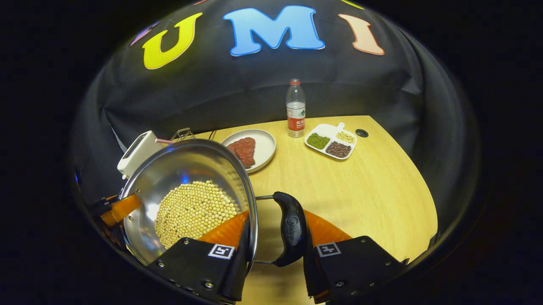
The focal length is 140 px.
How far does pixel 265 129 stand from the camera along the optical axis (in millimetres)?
554

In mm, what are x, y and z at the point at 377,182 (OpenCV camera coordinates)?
(292, 85, 285)

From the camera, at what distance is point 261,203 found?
0.996 ft

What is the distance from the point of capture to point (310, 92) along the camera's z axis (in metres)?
0.47

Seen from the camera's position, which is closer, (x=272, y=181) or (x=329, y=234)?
(x=329, y=234)

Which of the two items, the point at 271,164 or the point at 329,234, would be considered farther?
the point at 271,164

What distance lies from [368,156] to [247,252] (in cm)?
44.3

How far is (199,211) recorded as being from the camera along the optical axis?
0.548 ft

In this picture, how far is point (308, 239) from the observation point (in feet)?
0.25

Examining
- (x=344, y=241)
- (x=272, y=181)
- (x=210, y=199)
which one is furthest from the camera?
(x=272, y=181)

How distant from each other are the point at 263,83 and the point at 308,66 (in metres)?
0.19

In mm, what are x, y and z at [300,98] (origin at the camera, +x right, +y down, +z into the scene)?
(88, -201, 374)

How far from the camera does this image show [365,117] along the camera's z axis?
0.52 metres

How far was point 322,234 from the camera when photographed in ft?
0.27

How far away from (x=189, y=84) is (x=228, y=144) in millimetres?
338

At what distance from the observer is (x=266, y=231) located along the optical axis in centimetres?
24.9

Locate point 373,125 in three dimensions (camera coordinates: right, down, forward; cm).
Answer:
(45.7, -15.7, 47.2)

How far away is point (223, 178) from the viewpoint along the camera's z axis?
18.9 cm

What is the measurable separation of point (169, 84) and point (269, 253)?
0.73 m

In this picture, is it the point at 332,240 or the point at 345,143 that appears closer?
the point at 332,240

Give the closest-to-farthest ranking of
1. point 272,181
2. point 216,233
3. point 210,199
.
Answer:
point 216,233 → point 210,199 → point 272,181

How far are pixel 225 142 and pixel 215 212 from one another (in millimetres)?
354

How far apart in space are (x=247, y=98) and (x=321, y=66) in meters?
0.33
